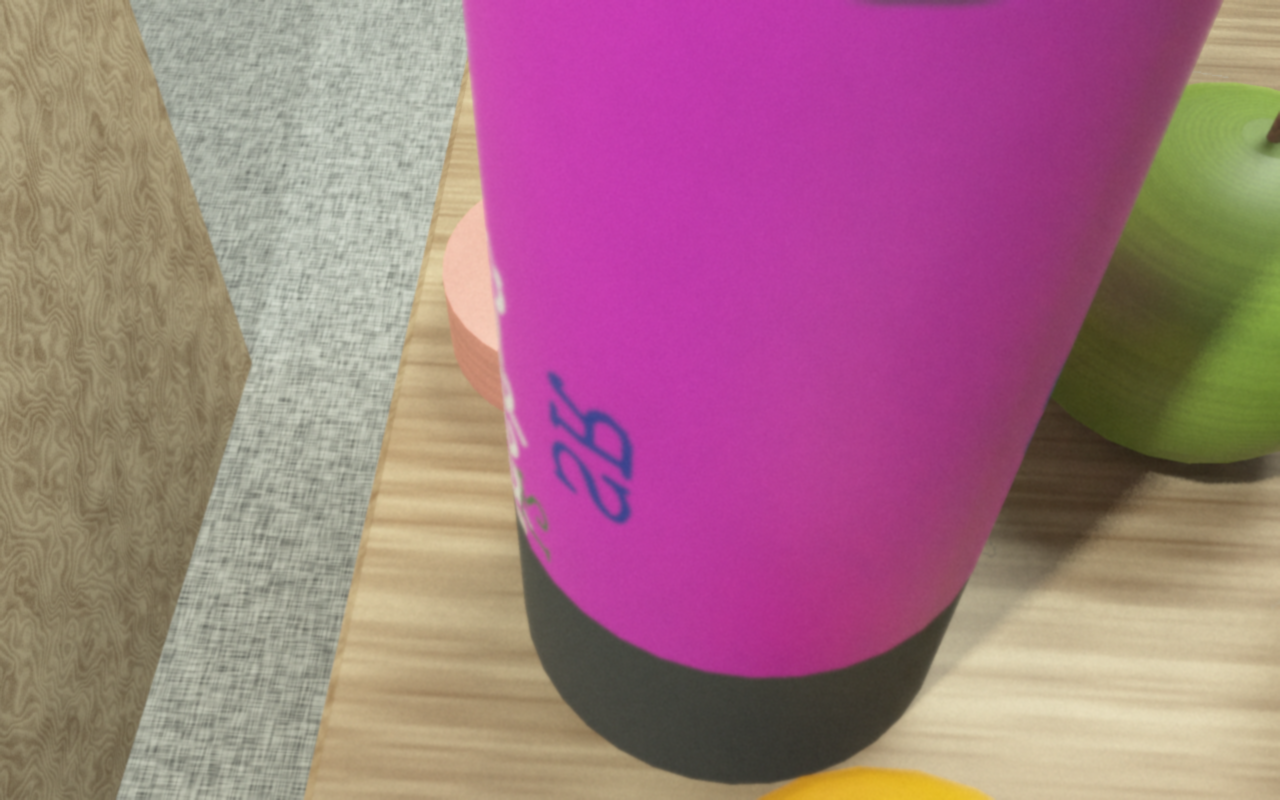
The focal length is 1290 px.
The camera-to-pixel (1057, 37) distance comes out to 3.9 in.
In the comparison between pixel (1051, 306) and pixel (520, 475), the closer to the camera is pixel (1051, 306).
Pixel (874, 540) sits 6.1 in from the camera.
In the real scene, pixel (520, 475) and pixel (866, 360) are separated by 2.8 in, point to point.
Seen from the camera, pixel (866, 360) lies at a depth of 5.0 in.
